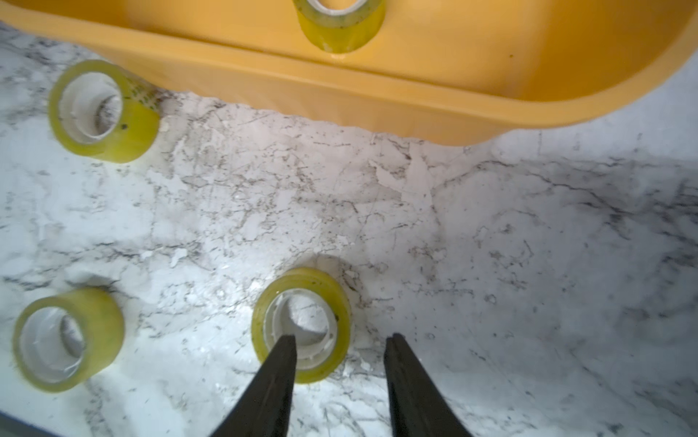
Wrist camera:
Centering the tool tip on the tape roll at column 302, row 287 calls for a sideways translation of 21 mm left.
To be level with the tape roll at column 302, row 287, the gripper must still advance 31 mm.
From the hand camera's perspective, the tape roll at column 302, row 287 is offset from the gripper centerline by 3 mm up.
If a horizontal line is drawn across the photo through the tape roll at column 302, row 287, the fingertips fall below it.
